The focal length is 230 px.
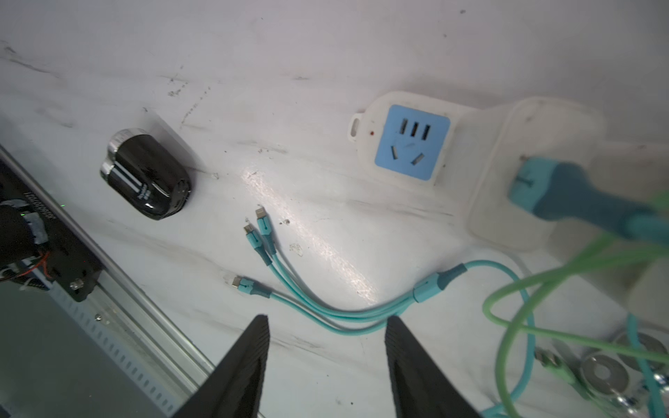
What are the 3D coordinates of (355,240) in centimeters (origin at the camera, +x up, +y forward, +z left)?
(-2.9, 18.7, -2.3)

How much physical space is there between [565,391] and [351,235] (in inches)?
7.54

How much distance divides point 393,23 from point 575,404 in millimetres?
285

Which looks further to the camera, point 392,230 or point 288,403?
point 288,403

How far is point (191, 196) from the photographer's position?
21.6 cm

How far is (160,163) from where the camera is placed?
19.3 cm

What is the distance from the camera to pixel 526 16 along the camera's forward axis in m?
0.13

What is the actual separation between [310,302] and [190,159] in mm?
159

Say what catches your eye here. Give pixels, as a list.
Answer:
- teal cable (430, 288)

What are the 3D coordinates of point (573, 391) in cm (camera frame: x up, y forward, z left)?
(-13.1, 17.3, -18.2)

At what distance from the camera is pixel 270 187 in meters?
0.19

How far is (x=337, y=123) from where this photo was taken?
169 mm

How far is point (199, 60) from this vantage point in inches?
7.20

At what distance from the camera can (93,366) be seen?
32.3 centimetres

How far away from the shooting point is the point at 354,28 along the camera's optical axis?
15.2 cm

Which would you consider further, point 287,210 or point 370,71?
point 287,210

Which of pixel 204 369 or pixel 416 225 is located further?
pixel 204 369

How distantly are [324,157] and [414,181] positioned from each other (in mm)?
69
